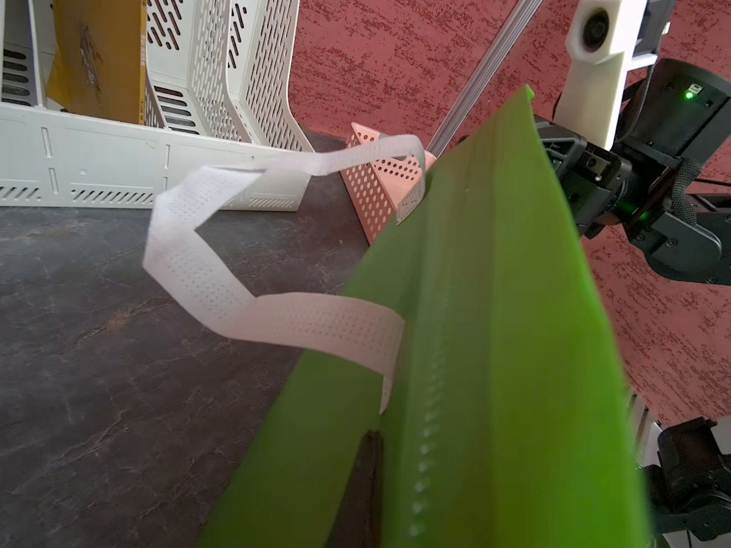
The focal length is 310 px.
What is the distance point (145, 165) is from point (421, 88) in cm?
63.2

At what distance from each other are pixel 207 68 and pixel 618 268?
0.814 meters

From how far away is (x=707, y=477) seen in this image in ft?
0.945

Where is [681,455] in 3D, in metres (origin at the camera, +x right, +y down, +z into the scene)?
(0.348, 0.187, 0.317)

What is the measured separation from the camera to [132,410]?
0.233 meters

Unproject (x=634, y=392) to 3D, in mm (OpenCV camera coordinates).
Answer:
(568, 235, 614)

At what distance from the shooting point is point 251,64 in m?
0.503

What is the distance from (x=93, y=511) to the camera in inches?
7.71

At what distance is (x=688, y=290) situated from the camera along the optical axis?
0.540 meters

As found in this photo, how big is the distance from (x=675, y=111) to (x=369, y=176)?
354mm

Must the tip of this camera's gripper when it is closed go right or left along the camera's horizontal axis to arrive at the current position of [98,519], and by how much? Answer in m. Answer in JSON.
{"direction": "left", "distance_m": 0.165}

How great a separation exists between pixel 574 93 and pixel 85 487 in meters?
0.402

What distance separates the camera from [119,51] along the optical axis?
0.857 ft

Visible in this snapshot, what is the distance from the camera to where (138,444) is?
22.3cm

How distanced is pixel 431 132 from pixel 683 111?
2.306ft

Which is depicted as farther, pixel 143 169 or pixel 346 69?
pixel 346 69

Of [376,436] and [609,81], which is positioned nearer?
[376,436]

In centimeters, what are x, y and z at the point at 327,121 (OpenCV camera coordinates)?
(-8.1, -31.3, 67.7)

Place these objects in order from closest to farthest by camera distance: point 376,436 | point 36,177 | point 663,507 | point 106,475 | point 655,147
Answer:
point 376,436 < point 106,475 < point 655,147 < point 36,177 < point 663,507

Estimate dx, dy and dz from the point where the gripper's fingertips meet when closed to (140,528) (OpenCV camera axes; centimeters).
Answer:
(-14.4, 9.8, 10.4)

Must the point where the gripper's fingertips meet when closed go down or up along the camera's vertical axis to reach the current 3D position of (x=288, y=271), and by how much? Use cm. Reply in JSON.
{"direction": "up", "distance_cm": 5.3}

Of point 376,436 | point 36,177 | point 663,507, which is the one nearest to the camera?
point 376,436

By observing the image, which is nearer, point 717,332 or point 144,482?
point 144,482

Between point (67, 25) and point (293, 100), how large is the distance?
344 millimetres

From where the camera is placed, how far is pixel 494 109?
0.772 m

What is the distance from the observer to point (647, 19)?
0.166 meters

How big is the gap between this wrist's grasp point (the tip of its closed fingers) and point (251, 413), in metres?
0.208
